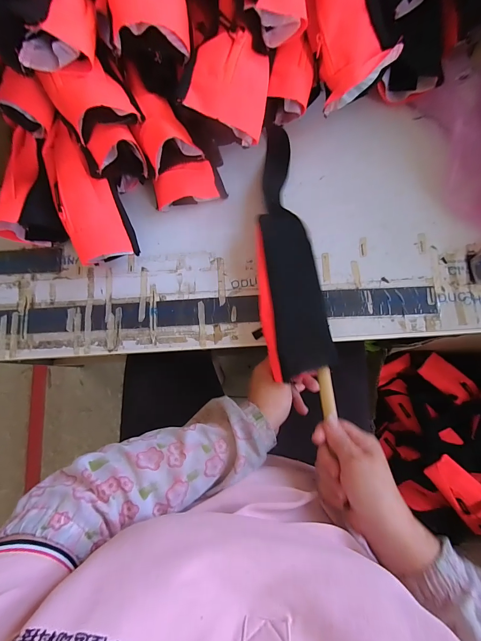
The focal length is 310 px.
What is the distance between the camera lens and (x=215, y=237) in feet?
1.517

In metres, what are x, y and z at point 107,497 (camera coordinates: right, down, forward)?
(-0.121, 0.163, 0.279)

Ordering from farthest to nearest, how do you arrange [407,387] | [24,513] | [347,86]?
[407,387]
[347,86]
[24,513]

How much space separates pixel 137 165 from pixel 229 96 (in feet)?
0.502

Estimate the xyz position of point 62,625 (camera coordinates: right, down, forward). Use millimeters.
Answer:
(-92, 159, 158)

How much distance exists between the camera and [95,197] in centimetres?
41.7

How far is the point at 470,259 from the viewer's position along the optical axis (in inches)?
16.70

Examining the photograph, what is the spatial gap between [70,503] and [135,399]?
0.845 feet

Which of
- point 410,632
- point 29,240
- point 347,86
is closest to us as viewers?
point 410,632

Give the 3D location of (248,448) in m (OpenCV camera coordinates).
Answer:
(0.009, 0.144, 0.342)

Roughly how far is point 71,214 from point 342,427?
17.36 inches

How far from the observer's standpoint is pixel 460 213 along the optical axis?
422 mm

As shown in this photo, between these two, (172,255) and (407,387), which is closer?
(172,255)

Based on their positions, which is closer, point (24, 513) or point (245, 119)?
point (24, 513)

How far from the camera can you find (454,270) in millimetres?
423

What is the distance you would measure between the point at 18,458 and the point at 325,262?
1382 mm

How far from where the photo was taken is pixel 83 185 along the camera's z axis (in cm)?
41.4

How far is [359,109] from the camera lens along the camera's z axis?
45.8 cm

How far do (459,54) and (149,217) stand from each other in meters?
0.545

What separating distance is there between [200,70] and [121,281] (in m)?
0.288

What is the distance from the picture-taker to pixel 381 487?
0.980 feet

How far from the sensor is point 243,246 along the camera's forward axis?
0.457 meters

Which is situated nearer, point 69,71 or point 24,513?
point 24,513
